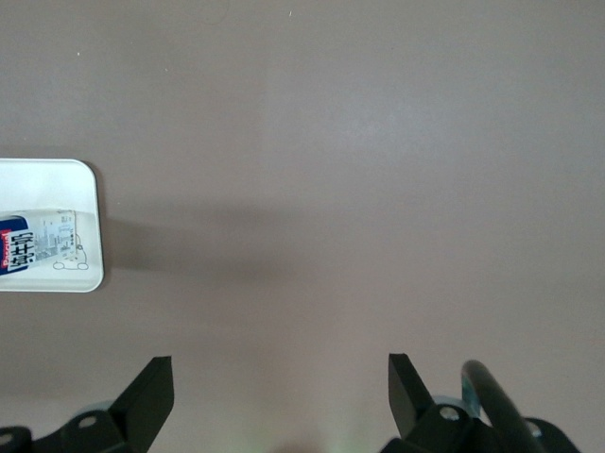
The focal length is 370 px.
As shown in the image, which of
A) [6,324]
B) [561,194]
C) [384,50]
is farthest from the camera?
[6,324]

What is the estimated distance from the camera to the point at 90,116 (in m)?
0.565

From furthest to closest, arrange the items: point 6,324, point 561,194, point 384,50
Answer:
point 6,324 → point 561,194 → point 384,50

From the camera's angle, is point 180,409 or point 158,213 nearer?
point 158,213

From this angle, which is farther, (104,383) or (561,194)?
(104,383)

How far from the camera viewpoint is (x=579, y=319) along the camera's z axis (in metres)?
0.614

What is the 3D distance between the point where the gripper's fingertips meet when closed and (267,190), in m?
0.438

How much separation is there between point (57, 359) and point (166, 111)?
0.483 metres

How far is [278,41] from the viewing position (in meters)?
0.540

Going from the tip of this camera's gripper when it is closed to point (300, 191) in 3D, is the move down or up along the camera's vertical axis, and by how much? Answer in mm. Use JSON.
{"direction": "up", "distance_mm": 118}

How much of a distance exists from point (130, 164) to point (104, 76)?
13.6cm

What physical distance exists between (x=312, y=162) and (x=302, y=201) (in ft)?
0.207

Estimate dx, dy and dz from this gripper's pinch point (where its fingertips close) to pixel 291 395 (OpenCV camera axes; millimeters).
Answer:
(-13, 242, 490)

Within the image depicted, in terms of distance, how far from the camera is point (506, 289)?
606mm

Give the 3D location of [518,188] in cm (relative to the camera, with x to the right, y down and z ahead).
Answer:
(33.7, -6.3, 57.4)

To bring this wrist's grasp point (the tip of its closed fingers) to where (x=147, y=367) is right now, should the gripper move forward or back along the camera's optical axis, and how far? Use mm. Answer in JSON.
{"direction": "back", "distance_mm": 29}

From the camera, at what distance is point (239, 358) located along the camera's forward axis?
2.104 feet

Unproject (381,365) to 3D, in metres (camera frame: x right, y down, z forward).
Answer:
(0.134, 0.242, 0.638)

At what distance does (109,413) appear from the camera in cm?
11.1

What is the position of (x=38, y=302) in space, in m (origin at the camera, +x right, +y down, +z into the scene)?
(-0.463, 0.130, 0.629)

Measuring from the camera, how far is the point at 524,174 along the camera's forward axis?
569 mm

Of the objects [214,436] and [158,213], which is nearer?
[158,213]

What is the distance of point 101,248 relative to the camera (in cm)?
60.2

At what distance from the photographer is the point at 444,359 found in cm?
63.3

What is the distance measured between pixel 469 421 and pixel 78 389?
2.503 ft

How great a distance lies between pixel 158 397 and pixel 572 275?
26.80 inches

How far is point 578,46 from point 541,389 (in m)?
0.563
